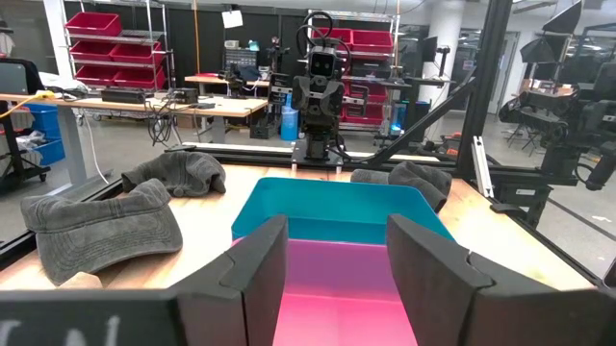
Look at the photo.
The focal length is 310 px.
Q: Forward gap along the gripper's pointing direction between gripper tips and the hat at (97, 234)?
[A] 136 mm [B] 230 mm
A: [B]
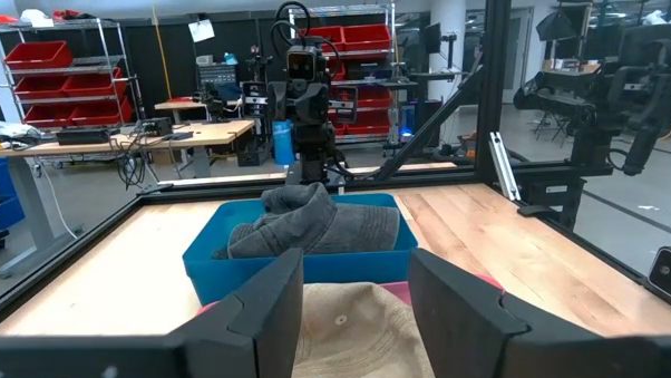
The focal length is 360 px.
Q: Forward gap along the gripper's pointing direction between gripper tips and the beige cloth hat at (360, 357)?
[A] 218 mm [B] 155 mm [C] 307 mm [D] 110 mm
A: [D]
